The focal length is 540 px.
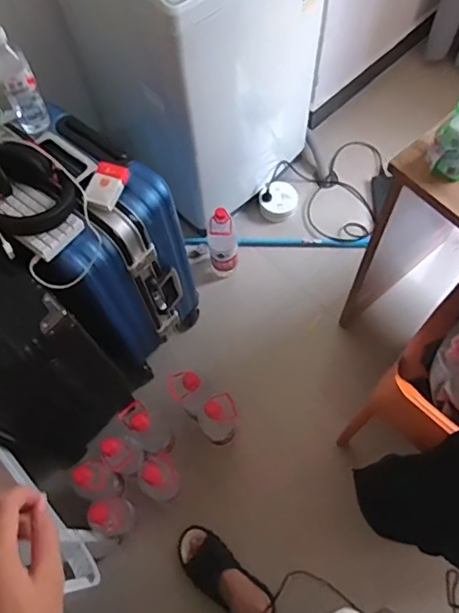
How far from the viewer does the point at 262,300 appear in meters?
1.756

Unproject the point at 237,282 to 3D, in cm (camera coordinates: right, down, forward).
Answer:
(2.6, -7.9, 176.3)

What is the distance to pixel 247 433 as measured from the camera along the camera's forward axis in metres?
1.641

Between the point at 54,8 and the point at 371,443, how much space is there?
1.451 metres

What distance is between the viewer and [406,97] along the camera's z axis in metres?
2.202

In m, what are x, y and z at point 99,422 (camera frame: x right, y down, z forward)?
(-0.346, 0.307, 1.428)

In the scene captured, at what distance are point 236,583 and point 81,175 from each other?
1019 mm

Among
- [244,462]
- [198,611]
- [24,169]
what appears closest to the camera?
[24,169]

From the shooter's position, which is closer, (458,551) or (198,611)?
(458,551)

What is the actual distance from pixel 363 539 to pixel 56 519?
0.893 meters

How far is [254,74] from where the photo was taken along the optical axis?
185.7 cm

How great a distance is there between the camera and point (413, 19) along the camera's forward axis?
1.925m

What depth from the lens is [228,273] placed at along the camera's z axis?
1.761 meters

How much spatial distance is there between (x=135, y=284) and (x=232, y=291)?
0.599 m

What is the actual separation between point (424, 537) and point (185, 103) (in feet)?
3.470

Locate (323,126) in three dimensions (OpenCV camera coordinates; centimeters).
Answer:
(34.8, -67.3, 200.6)

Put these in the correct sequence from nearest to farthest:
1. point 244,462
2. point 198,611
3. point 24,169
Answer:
point 24,169 → point 198,611 → point 244,462

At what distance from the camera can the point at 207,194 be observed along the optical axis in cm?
174.7

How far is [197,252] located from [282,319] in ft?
1.145

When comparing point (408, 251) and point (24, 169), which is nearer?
point (24, 169)

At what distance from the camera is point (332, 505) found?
5.246 ft

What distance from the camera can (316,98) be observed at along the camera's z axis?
6.037ft
